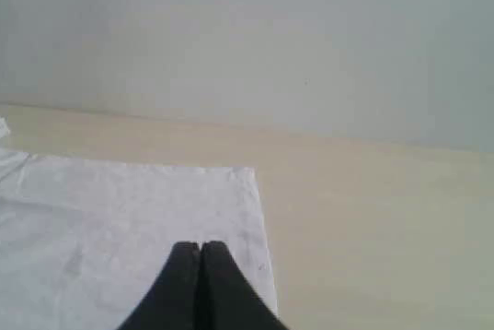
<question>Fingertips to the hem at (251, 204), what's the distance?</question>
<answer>Distance is 0.362 m.</answer>
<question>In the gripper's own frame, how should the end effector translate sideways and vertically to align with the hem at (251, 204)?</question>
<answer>You'd move 0.060 m right and 0.150 m down.</answer>
